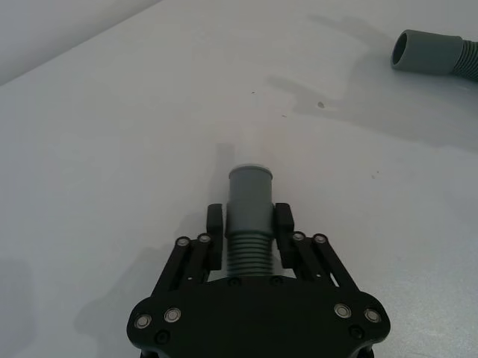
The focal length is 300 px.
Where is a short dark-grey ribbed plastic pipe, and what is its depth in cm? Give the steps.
Pixel: (249, 231)
Opposite edges: (226, 220), (272, 220)
Size in pixels = 272 - 226 = 46 px
True size: about 2.4 cm
Depth = focal length * true size / size in pixels = 300 * 2.4 / 46 = 15.7 cm
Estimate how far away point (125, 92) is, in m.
0.25
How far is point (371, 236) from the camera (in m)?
0.18
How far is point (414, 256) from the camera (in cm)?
17.4
